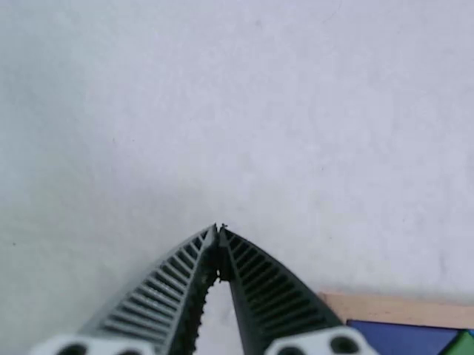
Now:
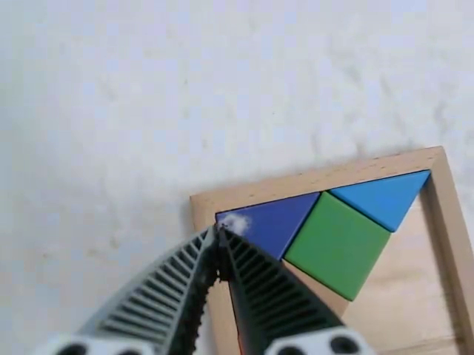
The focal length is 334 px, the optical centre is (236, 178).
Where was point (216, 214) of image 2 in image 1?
[349, 324]
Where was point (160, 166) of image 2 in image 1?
[296, 255]
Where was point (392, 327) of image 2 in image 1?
out of view
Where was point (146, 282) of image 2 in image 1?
on the gripper
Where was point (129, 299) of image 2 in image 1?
on the gripper
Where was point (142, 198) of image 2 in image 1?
hidden
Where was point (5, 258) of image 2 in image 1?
hidden
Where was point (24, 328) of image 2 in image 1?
out of view
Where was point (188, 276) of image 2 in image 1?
on the gripper
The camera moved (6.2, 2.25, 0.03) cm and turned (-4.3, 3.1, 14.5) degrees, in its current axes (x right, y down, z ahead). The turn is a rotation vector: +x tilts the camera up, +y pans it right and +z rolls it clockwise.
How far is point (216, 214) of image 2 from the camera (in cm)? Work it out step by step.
In image 1: (349, 324)
Lens distortion: small
Without the rotation = (349, 324) rotated by (4.3, -3.1, -14.5) degrees = (355, 264)
Disparity in x = 355 - 216 = 139 px
Pixels from centre = 355 - 236 = 119 px
Depth = (focal length * move right - pixels from centre * move ahead) / disparity = (334 * 6.2 - 119 * 0.03) / 139 = (2070.8 - 3.57) / 139 = 2067.23 / 139 = 14.9 cm
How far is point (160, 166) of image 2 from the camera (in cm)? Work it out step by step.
In image 1: (296, 255)
Lens distortion: small
Without the rotation = (296, 255) rotated by (4.3, -3.1, -14.5) degrees = (291, 214)
Disparity in x = 291 - 160 = 131 px
Pixels from centre = 291 - 236 = 55 px
Depth = (focal length * move right - pixels from centre * move ahead) / disparity = (334 * 6.2 - 55 * 0.03) / 131 = (2070.8 - 1.65) / 131 = 2069.15 / 131 = 15.8 cm
